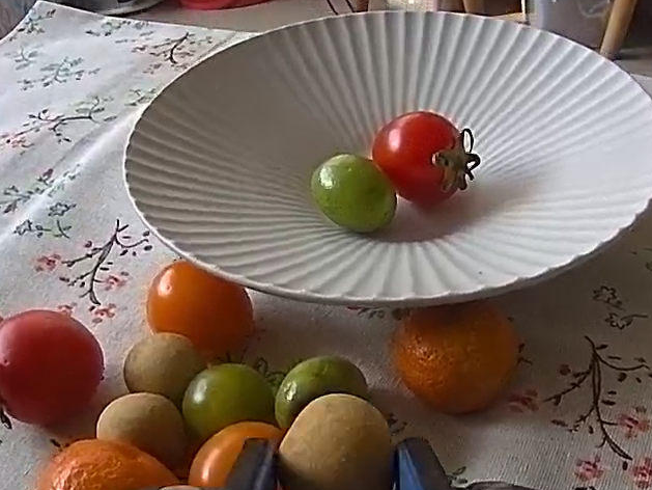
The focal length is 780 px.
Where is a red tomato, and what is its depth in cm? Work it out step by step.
Position in the image: (423, 155)
Edge pixels: (399, 117), (455, 191)
Size in the image = √((455 - 399)² + (191 - 117)²) = 93 px
True size ≈ 3.6 cm
Depth = focal length · true size / size in the image = 780 · 3.6 / 93 = 30.2 cm
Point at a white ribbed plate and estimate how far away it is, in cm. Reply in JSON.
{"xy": [227, 145], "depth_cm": 31.9}
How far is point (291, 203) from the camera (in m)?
0.304
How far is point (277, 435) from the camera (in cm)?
20.9
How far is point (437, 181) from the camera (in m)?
0.288
